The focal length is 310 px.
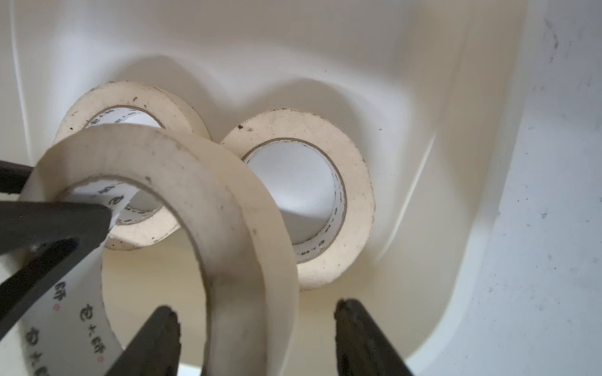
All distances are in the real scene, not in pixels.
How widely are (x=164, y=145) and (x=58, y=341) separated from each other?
0.09 m

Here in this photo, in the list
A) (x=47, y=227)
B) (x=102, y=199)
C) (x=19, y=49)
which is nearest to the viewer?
(x=47, y=227)

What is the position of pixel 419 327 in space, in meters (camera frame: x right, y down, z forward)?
(0.058, 0.065, 0.183)

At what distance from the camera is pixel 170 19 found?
0.754 feet

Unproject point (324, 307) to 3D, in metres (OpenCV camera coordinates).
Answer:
(0.014, 0.075, 0.233)

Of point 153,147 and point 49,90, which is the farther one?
point 49,90

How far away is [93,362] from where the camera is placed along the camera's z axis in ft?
0.43

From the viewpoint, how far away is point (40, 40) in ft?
0.73

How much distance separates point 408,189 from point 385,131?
1.78 inches

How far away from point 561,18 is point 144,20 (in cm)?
31.8

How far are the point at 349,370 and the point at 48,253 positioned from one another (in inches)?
4.16

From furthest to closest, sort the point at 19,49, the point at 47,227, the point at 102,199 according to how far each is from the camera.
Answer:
the point at 19,49 → the point at 102,199 → the point at 47,227

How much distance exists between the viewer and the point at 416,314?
188 mm

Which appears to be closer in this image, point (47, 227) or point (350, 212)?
point (47, 227)

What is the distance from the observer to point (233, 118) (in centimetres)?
24.4

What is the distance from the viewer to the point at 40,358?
112mm

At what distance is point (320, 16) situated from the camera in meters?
0.24

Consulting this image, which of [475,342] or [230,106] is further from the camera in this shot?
[475,342]

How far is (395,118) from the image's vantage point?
250mm

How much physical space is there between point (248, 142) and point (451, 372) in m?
0.23

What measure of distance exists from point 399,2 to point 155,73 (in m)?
0.20

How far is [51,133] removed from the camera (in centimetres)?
23.4

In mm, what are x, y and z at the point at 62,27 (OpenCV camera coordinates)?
(-203, -127, 224)
